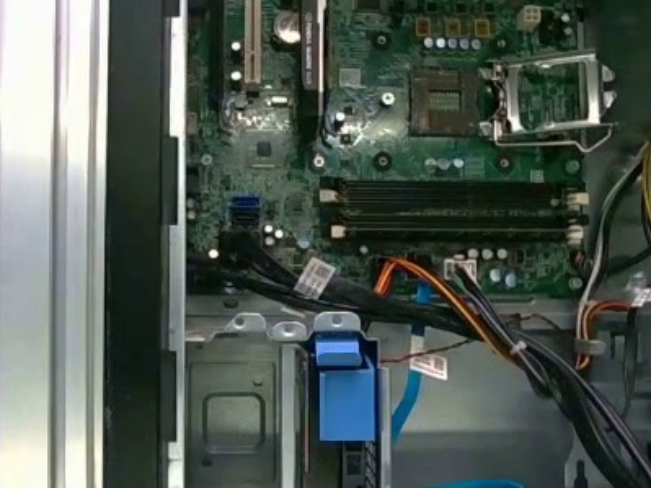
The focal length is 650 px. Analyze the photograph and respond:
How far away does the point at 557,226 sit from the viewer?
38.9 centimetres

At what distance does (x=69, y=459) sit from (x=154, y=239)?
0.731 ft

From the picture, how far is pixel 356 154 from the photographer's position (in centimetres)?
39.4

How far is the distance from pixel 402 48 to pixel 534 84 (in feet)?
0.28

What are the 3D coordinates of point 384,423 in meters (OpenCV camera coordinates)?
(0.023, 0.070, 0.247)

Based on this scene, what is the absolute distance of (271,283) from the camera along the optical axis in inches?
12.75

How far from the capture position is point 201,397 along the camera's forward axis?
1.263 feet

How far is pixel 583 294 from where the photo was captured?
1.275 feet

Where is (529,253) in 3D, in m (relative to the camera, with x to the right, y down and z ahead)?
(0.124, 0.006, 0.397)

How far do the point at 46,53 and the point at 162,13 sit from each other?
0.21 metres

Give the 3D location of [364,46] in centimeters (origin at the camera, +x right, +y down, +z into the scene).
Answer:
(2.4, -12.0, 40.3)

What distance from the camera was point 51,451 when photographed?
376 mm

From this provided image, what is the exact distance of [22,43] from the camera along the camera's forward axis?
1.323 ft

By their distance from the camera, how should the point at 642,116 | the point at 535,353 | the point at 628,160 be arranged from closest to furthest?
1. the point at 535,353
2. the point at 642,116
3. the point at 628,160

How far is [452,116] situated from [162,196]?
0.23 m

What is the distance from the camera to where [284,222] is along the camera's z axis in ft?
1.26

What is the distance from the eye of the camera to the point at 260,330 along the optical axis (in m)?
0.24

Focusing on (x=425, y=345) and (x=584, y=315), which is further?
(x=584, y=315)

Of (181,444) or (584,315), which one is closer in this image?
(181,444)

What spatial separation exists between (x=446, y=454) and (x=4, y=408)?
0.27m

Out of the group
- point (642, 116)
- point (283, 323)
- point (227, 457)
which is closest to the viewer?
point (283, 323)

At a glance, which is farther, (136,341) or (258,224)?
(258,224)

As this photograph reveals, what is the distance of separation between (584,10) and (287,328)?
30.6cm
